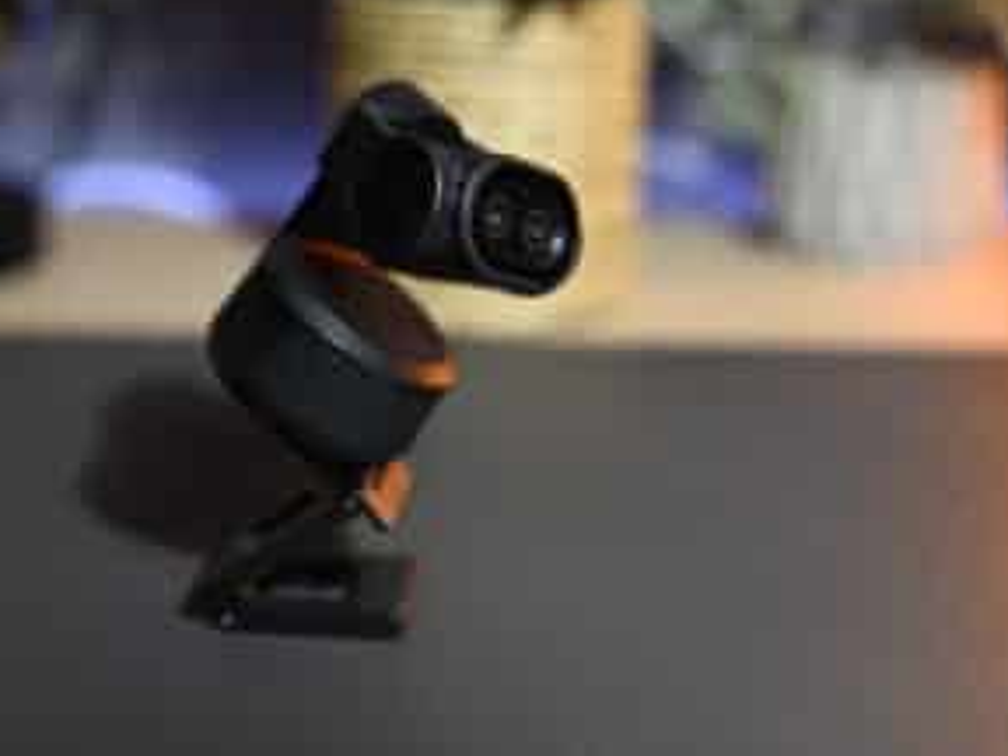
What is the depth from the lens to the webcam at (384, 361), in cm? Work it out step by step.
Edges: (439, 103), (192, 618)
Actual size parallel to the image plane ≈ 12.1 cm
Size in pixels = √((439 - 192)² + (618 - 103)²) = 571 px
Focal length ≈ 1930 px
Depth = focal length × actual size / size in pixels = 1930 × 12.1 / 571 = 40.9 cm
